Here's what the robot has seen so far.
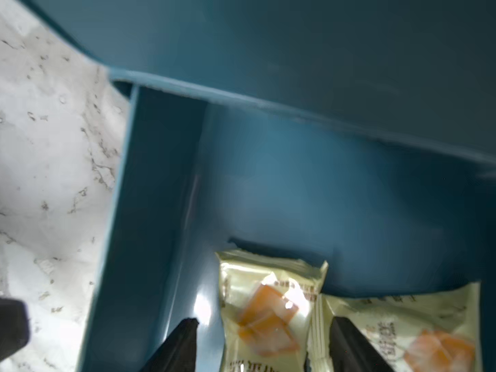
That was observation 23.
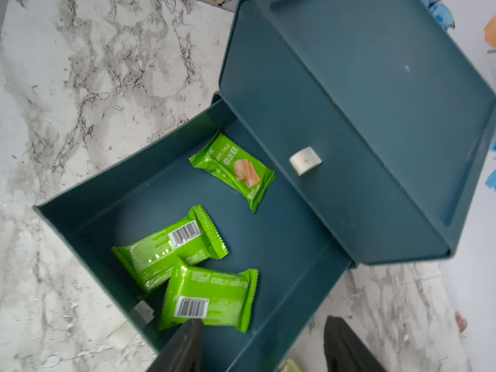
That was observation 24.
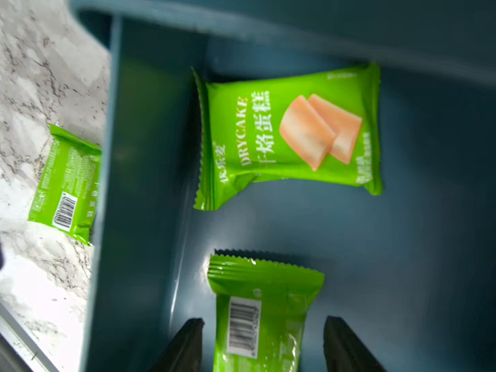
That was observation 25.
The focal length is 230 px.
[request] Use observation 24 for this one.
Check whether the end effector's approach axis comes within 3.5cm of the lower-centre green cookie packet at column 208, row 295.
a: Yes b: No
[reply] b
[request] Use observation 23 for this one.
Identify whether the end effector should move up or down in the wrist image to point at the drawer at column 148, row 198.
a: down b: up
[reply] b
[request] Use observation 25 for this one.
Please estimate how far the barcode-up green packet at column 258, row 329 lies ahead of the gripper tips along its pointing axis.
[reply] 0.8cm
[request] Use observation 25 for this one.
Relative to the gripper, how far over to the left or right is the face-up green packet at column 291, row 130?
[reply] Right: 1.2cm
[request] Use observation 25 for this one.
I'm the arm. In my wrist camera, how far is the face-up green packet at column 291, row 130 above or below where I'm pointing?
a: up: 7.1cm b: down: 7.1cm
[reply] a
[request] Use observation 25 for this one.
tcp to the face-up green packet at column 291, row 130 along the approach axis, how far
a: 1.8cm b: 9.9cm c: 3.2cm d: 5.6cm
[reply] c
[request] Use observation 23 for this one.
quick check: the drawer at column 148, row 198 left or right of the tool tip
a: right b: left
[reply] b
